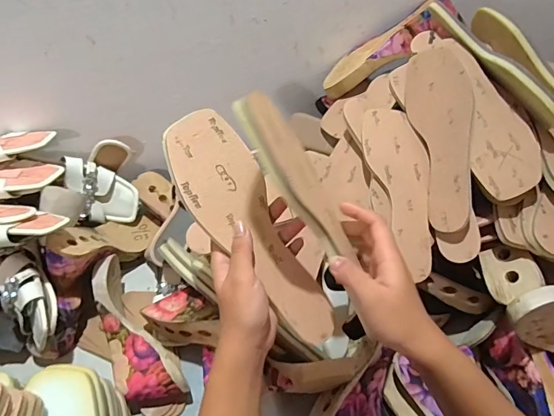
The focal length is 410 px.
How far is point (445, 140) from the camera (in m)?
0.519
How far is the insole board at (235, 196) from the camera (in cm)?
37.7
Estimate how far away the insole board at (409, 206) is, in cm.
53.1
